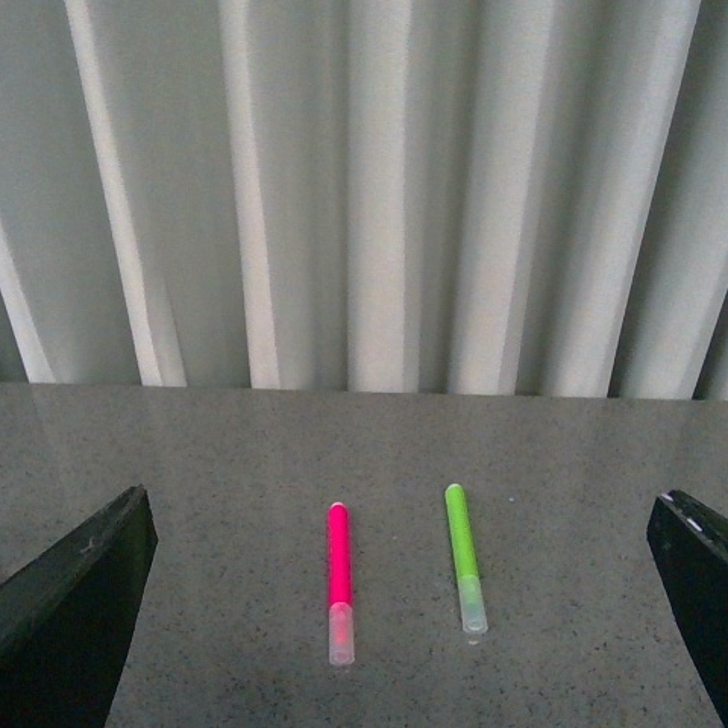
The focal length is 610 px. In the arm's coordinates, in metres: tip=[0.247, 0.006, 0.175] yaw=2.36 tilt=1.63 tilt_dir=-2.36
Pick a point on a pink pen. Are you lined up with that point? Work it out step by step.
Pink pen: at (338, 546)
Where the gripper would land if lowered vertically: below the image
Offset right in the image ≈ -0.017 m
Offset up in the image ≈ 0.254 m
Image right, in the arm's axes = (cos(yaw), sin(yaw)) = (cos(2.36), sin(2.36)) = (-0.710, 0.704)
Image up, in the arm's axes = (-sin(yaw), cos(yaw)) = (-0.704, -0.710)
Move = offset right · image right + offset up · image up = -0.017 · (-0.710, 0.704) + 0.254 · (-0.704, -0.710) = (-0.167, -0.192) m
Target = tip + move = (0.247, 0.006) + (-0.167, -0.192) = (0.080, -0.186) m
Distance to move = √((-0.167)² + (-0.192)²) = 0.254 m
Lined up (within 0.02 m)? 0.254 ≥ 0.02, so no
